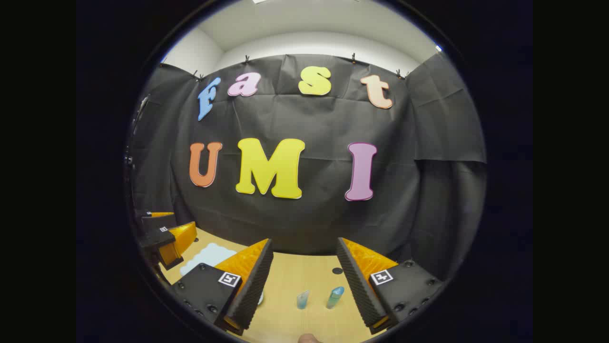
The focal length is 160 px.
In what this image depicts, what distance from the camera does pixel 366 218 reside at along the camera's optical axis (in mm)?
812

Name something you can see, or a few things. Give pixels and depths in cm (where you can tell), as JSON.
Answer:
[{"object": "teal-capped bottle", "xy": [335, 297], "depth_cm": 40.4}, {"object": "clear bluish tube", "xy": [302, 299]}]

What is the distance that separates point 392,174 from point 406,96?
0.632 meters

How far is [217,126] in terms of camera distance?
2.765 ft

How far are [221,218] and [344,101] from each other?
1.104 meters

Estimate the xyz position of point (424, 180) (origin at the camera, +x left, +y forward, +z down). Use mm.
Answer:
(-787, 779, -42)

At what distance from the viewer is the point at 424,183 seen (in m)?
0.783

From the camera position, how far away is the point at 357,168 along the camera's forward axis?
76.7cm

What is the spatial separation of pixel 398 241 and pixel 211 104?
5.493 ft

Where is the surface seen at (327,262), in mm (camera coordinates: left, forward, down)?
(-142, 786, 491)

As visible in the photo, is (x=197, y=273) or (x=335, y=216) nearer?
(x=197, y=273)

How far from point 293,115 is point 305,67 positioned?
430 mm

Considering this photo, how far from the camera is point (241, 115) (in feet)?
2.559

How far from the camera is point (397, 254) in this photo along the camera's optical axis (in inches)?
33.08

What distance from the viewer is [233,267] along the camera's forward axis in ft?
0.301

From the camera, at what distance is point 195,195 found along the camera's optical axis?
3.034ft

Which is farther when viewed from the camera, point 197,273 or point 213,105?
point 213,105

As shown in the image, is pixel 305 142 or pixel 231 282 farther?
pixel 305 142
